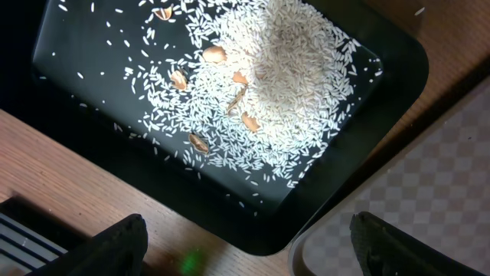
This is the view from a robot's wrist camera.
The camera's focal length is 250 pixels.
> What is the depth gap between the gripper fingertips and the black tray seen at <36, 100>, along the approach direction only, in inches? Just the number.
4.8
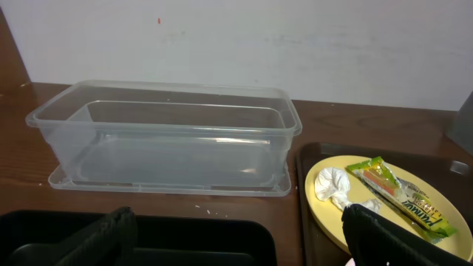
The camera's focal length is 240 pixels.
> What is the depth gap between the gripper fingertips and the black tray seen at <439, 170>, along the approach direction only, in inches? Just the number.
10.1
